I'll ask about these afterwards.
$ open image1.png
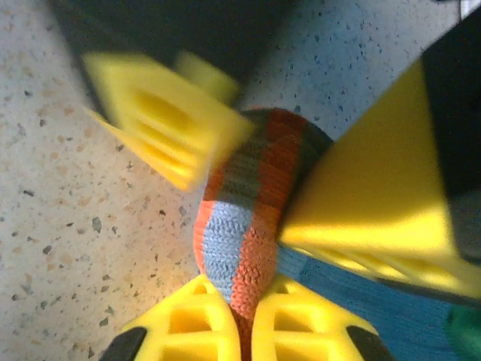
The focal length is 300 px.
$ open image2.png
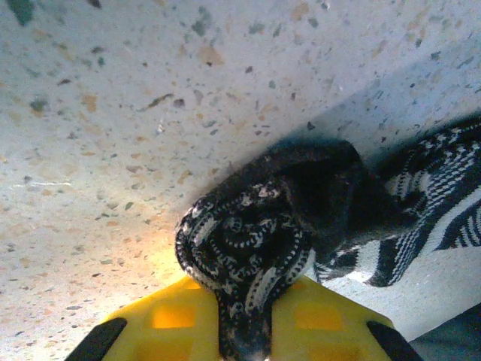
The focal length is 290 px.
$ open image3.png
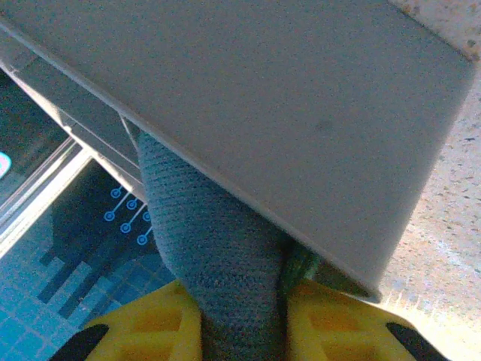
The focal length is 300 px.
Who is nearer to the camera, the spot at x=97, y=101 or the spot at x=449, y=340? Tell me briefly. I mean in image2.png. It looks like the spot at x=97, y=101 is nearer.
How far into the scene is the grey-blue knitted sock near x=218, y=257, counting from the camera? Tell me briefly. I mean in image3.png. Roughly 0.067 m.
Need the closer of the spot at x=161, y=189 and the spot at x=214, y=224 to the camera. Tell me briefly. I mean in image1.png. That would be the spot at x=214, y=224.
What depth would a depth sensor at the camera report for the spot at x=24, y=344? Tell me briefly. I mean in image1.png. The spot at x=24, y=344 sits about 0.078 m away.
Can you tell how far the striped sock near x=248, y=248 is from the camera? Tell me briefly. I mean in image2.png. It's roughly 0.078 m from the lens.
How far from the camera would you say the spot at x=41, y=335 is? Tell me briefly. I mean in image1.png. It's about 0.080 m away.
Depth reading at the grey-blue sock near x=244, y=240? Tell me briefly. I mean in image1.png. Maybe 0.077 m.
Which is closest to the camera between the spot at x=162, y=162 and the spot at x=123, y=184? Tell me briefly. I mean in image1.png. The spot at x=162, y=162.
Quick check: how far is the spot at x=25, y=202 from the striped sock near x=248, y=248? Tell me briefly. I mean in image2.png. Somewhere around 0.054 m.
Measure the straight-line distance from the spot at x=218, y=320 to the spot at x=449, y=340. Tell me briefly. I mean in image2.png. Just about 0.742 m.
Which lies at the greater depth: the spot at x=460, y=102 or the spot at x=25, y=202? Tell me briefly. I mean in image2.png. The farther one is the spot at x=460, y=102.
